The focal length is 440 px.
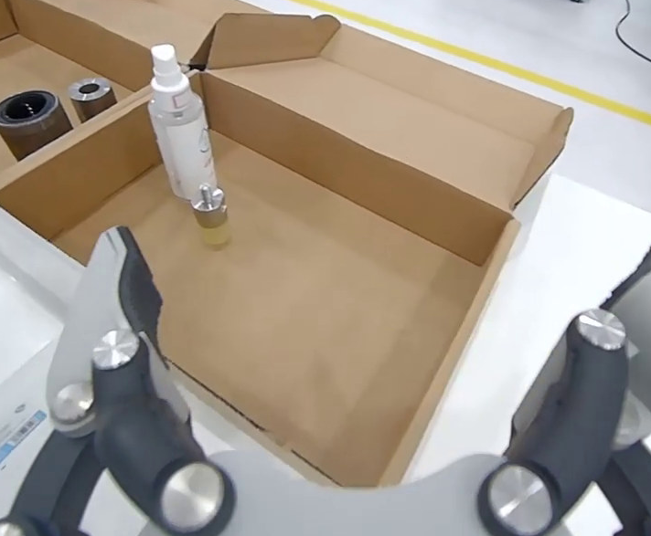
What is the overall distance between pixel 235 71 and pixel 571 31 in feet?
7.56

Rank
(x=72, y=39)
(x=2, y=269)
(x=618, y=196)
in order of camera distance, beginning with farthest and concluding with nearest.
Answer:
(x=618, y=196), (x=72, y=39), (x=2, y=269)

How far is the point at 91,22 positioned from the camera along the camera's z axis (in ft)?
1.50

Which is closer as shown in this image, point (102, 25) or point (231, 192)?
point (231, 192)

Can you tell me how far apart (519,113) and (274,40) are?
0.30 metres

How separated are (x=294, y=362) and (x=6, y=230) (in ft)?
0.65

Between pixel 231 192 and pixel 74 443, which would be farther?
pixel 231 192

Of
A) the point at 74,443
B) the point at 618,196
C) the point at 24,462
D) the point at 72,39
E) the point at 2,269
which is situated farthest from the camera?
the point at 618,196

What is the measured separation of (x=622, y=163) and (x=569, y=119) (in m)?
1.24

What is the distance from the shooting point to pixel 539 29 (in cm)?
196.2

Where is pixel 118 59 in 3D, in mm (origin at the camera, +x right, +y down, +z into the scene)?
(-229, -226, 469)

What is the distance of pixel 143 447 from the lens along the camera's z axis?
7.7cm

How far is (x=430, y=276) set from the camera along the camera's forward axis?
370 millimetres

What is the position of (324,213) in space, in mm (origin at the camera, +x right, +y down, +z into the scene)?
(-5, -50, 406)

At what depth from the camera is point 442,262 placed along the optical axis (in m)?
0.38

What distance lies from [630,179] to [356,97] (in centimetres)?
133.8

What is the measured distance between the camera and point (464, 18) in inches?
79.03

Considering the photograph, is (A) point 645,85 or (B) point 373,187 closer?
(B) point 373,187

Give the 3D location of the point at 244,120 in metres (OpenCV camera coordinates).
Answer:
(-0.084, -0.145, 0.427)

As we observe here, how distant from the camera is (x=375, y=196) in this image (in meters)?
0.39

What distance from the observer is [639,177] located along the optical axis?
1.35 m

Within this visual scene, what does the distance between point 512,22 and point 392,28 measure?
67.6 centimetres

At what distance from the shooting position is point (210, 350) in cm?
33.2
